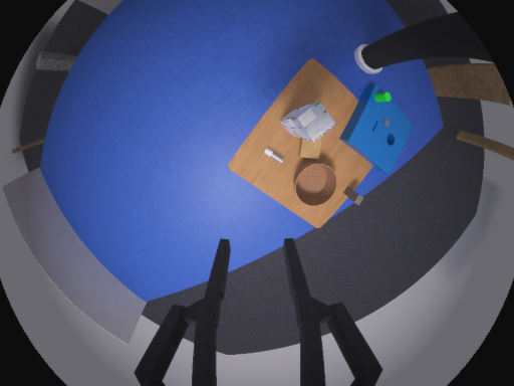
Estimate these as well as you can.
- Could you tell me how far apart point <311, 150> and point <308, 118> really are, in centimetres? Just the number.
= 17
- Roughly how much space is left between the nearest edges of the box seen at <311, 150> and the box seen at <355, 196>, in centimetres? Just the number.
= 13
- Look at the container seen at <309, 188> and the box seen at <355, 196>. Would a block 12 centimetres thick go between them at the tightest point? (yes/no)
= no
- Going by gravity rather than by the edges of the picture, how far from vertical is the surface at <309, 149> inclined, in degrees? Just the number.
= 90
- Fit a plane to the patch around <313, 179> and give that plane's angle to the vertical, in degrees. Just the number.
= 90
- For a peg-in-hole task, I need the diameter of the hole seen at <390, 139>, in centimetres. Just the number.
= 3
